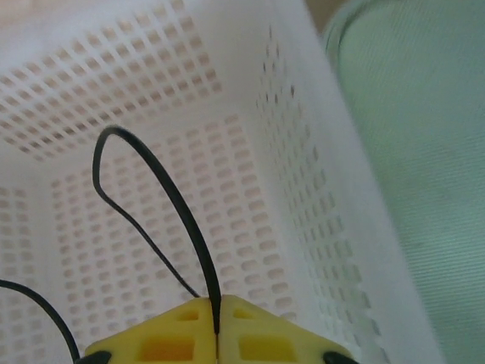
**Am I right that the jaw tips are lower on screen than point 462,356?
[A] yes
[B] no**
[B]

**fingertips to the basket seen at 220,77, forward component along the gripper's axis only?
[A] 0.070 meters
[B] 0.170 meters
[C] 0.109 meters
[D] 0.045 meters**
[B]

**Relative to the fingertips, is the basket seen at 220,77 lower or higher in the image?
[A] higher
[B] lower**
[A]

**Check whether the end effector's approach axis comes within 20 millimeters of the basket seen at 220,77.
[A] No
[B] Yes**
[A]

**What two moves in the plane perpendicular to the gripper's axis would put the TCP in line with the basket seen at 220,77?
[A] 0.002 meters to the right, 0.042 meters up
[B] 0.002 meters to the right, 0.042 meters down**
[A]

